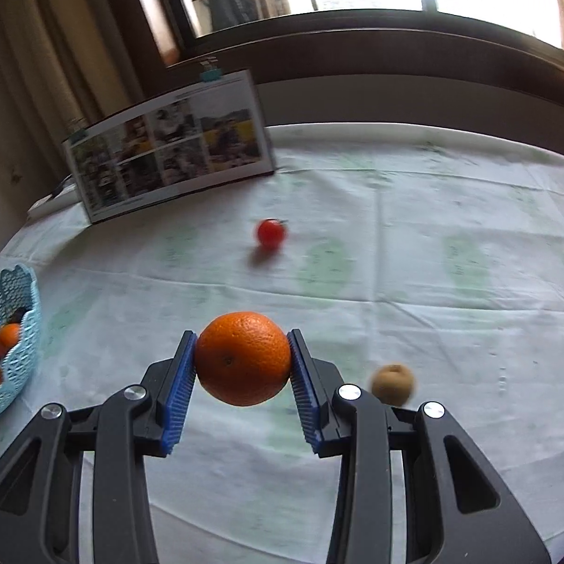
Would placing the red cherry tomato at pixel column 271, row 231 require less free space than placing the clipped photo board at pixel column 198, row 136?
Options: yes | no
yes
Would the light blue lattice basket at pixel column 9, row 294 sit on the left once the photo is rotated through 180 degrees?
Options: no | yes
no
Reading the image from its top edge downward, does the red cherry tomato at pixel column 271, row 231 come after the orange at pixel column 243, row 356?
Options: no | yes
no
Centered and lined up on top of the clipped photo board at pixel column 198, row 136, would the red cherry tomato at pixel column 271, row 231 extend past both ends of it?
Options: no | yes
no
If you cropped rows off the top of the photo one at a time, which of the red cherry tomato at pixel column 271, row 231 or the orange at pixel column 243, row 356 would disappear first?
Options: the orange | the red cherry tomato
the red cherry tomato
